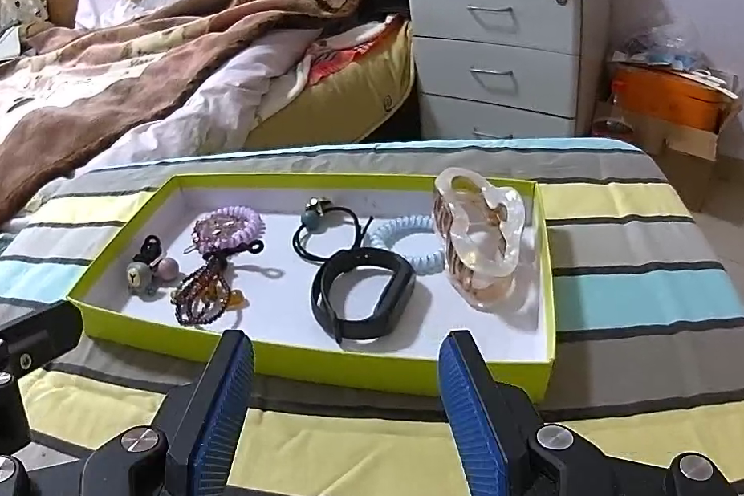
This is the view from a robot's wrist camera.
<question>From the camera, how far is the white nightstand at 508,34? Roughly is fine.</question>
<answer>92 centimetres.</answer>
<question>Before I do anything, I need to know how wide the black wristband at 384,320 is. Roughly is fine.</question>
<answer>6 centimetres.</answer>
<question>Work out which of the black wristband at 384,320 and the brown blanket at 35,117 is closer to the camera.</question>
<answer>The black wristband.</answer>
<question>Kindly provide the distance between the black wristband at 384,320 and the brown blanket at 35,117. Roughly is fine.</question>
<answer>83 centimetres.</answer>
